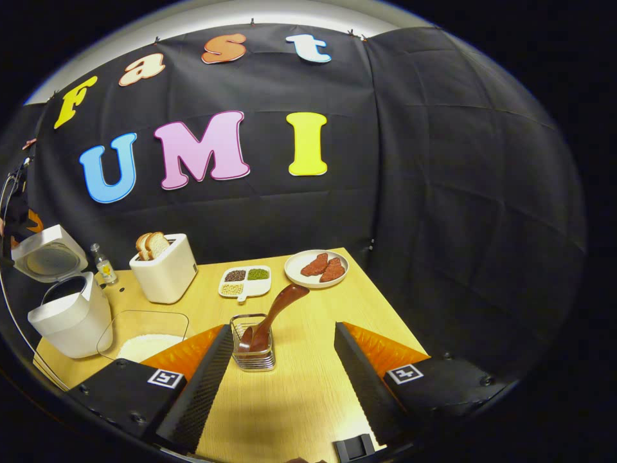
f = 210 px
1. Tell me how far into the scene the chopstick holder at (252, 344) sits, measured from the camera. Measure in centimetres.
It's roughly 27.5 cm from the lens.
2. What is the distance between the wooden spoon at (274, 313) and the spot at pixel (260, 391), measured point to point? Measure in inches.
Estimated: 6.9 in.
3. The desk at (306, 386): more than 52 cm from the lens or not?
no
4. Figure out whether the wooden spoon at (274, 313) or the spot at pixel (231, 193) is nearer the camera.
The wooden spoon at (274, 313) is in front.
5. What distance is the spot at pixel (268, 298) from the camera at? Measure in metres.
Depth: 0.518 m.
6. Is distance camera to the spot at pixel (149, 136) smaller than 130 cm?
yes
